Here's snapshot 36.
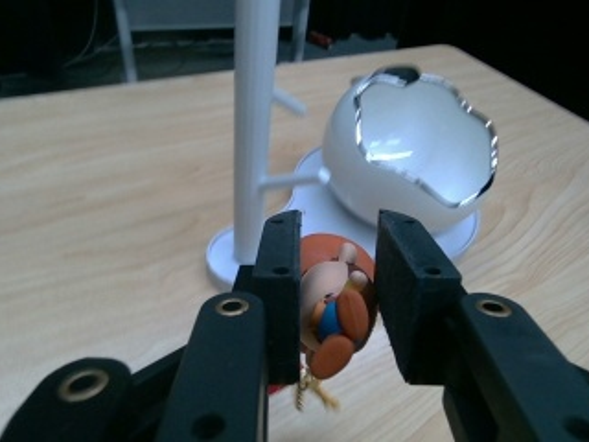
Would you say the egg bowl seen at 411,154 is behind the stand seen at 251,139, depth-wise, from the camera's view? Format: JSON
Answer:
{"value": true}
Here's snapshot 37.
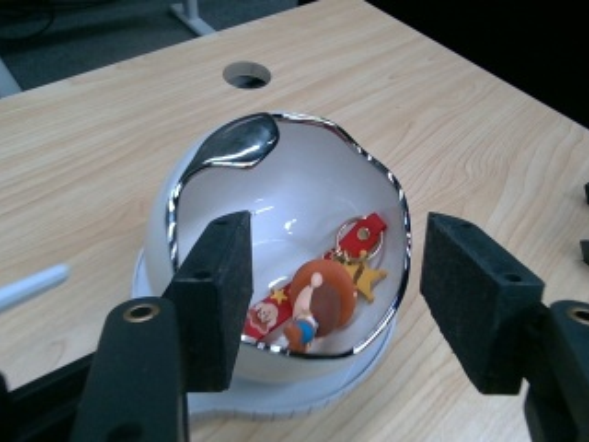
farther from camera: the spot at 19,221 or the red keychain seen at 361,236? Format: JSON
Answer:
{"value": "spot at 19,221"}
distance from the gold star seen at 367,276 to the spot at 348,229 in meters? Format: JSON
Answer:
{"value_m": 0.032}
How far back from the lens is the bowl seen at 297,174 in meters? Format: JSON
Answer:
{"value_m": 0.237}
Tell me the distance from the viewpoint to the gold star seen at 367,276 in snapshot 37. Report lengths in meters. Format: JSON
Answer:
{"value_m": 0.228}
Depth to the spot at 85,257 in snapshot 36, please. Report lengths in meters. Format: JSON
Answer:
{"value_m": 0.289}
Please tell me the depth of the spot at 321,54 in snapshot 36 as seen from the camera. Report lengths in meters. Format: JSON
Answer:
{"value_m": 2.259}
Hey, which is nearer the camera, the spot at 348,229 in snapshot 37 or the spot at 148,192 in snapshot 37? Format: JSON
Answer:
{"value": "spot at 348,229 in snapshot 37"}
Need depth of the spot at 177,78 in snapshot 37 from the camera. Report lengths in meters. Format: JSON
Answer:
{"value_m": 0.391}
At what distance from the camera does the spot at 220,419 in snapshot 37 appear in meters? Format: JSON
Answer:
{"value_m": 0.216}
